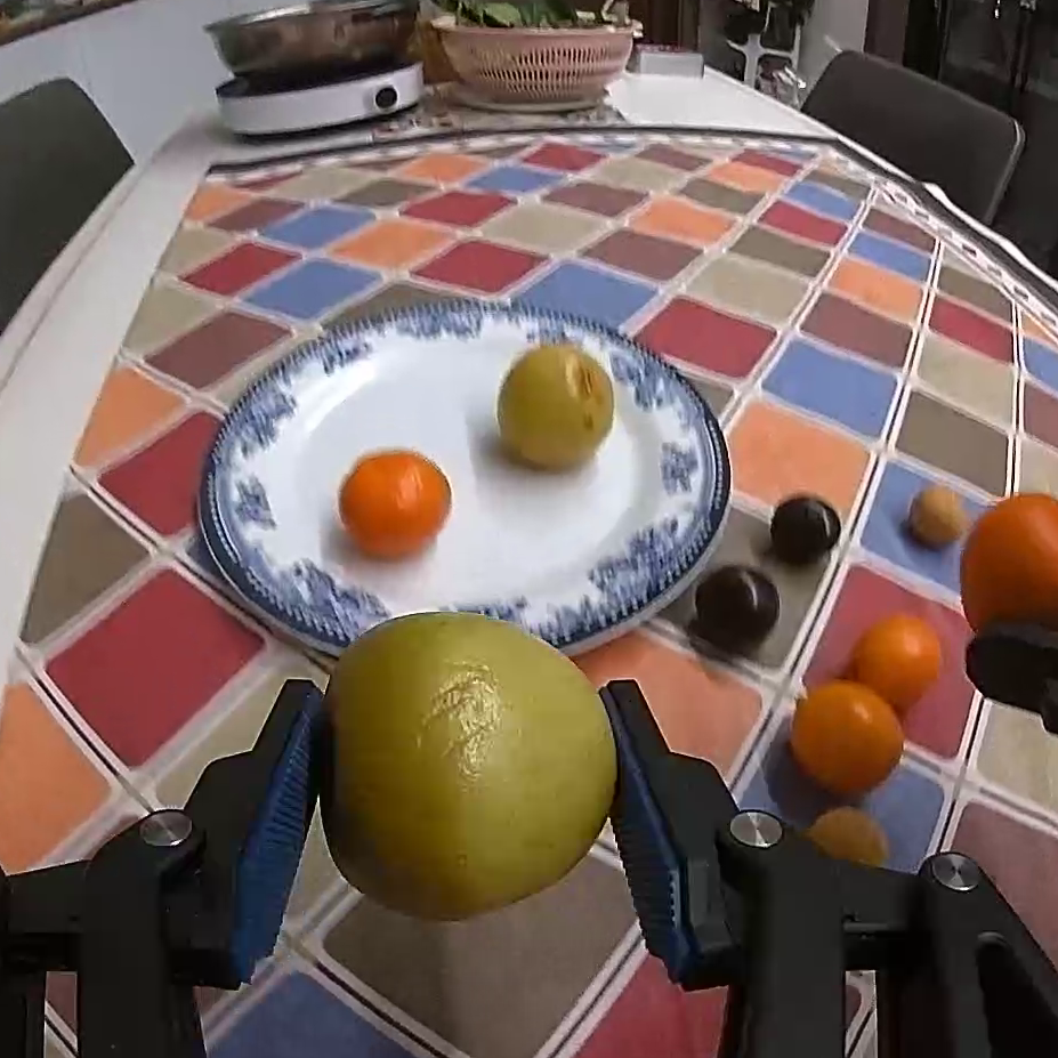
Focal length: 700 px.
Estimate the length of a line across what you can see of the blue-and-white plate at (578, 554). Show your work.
True size ≈ 21.6 cm
Opposite edges: (203, 477), (729, 475)
Size in pixels = √((729 - 203)² + (477 - 475)²) = 526 px
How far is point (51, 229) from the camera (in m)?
0.704
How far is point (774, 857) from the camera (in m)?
0.068
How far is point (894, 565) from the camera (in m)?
0.246
